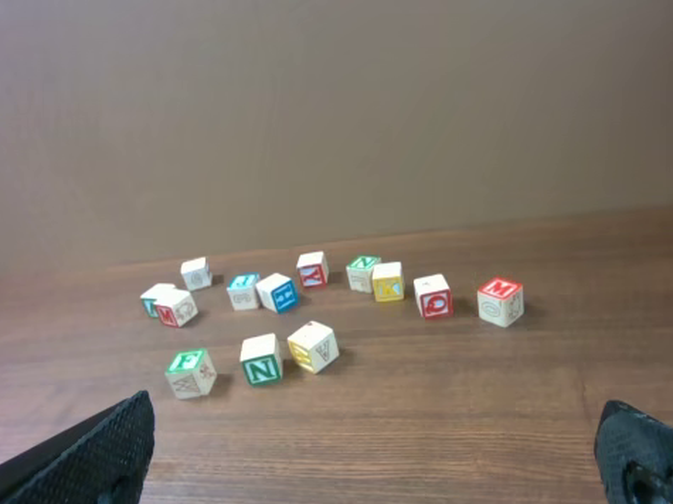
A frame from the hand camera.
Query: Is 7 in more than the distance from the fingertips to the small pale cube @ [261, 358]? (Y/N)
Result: N
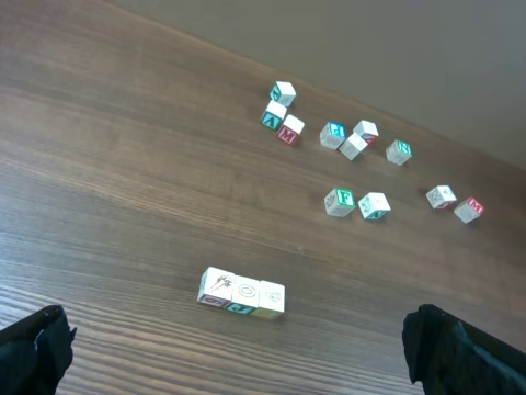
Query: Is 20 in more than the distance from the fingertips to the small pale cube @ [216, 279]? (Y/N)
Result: Y
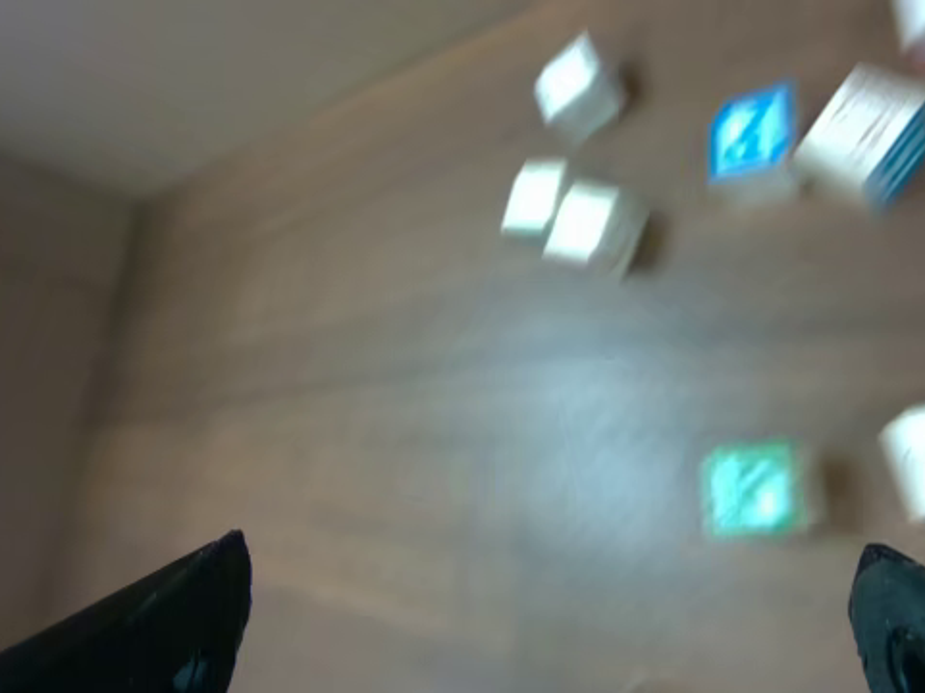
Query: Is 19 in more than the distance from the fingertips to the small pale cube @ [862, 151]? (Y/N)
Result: Y
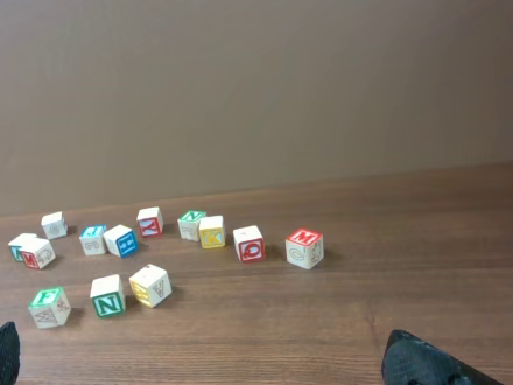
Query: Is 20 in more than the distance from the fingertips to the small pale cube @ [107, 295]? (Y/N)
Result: Y
